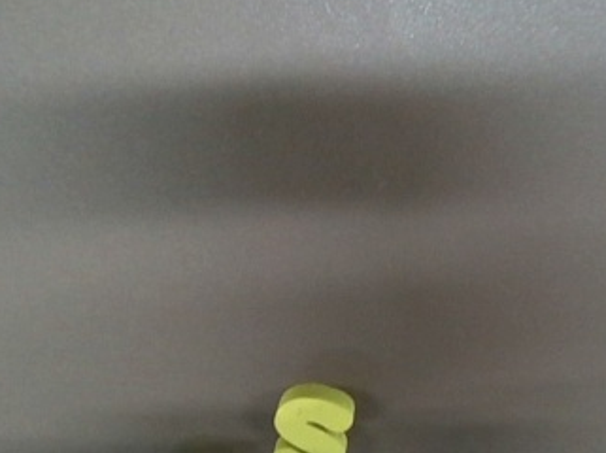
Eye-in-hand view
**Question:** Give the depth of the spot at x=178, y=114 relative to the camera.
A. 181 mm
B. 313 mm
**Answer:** A

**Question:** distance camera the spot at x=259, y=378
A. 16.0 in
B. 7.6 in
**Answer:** B

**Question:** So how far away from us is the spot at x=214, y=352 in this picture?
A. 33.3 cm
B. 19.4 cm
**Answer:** B

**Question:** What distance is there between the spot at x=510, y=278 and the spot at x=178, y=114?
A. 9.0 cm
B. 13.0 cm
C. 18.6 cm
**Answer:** A

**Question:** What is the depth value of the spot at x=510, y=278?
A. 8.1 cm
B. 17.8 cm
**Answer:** B

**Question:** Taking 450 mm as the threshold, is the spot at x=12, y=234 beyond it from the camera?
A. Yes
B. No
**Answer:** B

